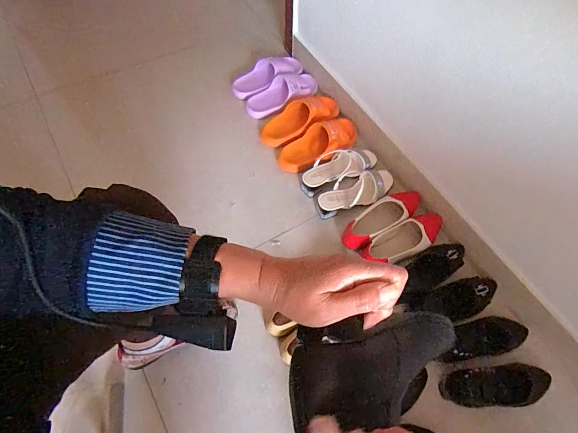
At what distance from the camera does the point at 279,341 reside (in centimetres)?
76.8

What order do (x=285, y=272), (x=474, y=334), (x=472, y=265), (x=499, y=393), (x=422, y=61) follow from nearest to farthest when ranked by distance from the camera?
(x=285, y=272), (x=499, y=393), (x=474, y=334), (x=472, y=265), (x=422, y=61)

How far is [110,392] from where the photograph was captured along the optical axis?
0.733 meters

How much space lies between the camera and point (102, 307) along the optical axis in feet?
1.086

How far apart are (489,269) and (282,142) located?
24.96 inches

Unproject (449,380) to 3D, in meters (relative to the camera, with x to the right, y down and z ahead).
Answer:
(0.326, 0.332, 0.705)

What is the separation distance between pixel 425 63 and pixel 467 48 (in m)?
0.116

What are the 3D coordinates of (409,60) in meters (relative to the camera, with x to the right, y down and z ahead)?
(0.367, -0.473, 1.060)

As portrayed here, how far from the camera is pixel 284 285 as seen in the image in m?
0.300

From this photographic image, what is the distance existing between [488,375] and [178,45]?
4.618ft

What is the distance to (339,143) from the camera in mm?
975

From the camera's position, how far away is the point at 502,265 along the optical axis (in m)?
0.833

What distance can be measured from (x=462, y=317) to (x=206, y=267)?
70.8 cm

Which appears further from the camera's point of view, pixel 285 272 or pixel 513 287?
pixel 513 287

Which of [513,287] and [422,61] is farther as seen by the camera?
[422,61]

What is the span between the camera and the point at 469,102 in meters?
1.031

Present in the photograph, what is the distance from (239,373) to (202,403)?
9.1cm

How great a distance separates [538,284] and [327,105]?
2.678ft

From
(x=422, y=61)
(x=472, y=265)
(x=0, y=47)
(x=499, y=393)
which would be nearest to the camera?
(x=499, y=393)

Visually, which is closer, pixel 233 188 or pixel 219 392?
pixel 219 392

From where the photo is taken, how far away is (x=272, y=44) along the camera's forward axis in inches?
51.28

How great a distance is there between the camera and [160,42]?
1322 millimetres

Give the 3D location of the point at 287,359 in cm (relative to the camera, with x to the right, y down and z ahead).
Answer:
(-0.1, 30.6, 76.1)
